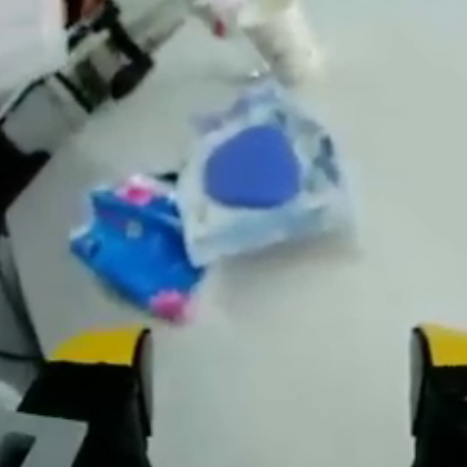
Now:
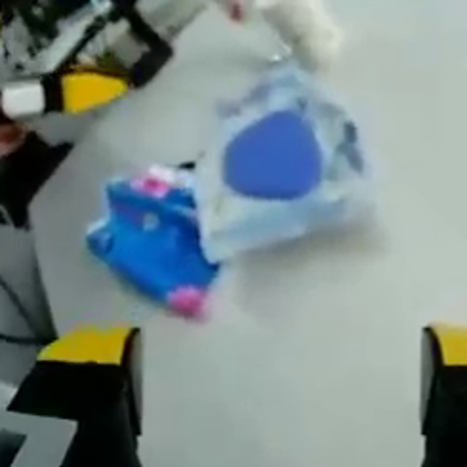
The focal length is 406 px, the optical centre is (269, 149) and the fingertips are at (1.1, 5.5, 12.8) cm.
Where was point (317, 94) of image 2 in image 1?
[295, 110]
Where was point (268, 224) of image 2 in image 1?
[249, 231]
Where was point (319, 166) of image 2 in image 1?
[297, 178]
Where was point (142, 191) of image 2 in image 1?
[126, 199]
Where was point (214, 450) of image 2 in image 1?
[203, 450]
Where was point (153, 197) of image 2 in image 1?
[137, 205]
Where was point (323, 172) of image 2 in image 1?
[301, 183]
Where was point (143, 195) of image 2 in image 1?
[127, 203]
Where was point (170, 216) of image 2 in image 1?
[154, 223]
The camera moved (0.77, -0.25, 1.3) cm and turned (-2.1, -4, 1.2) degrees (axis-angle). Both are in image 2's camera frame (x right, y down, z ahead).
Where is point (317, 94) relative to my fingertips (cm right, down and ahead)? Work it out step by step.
In image 1: (295, 110)
Lens distortion: small
With the camera's turn undone = (295, 110) rotated by (2.1, 4, -1.2) degrees = (323, 94)
Shift in x = 323 - 317 = 6 px, too small to triangulate
Estimated depth ≈ 35.3 cm
Right of the camera = (x - centre x) · depth / focal length = (317 - 269) · 35.3 / 406 = 4.2 cm
Down from the camera = (y - centre y) · depth / focal length = (94 - 149) · 35.3 / 406 = -4.8 cm
Offset = (right, down, depth) - fingertips = (4.2, -4.8, 35.3) - (1.1, 5.5, 12.8) = (3.1, -10.3, 22.5) cm
Between the fingers? no
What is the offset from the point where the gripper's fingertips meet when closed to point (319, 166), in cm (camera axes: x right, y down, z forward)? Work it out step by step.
In image 1: (297, 178)
Lens distortion: small
With the camera's turn undone = (297, 178) rotated by (2.1, 4, -1.2) degrees = (326, 162)
Shift in x = 326 - 319 = 7 px, too small to triangulate
Estimated depth ≈ 28.3 cm
Right of the camera = (x - centre x) · depth / focal length = (319 - 269) · 28.3 / 406 = 3.5 cm
Down from the camera = (y - centre y) · depth / focal length = (166 - 149) · 28.3 / 406 = 1.2 cm
Offset = (right, down, depth) - fingertips = (3.5, 1.2, 28.3) - (1.1, 5.5, 12.8) = (2.4, -4.3, 15.5) cm
Between the fingers? no
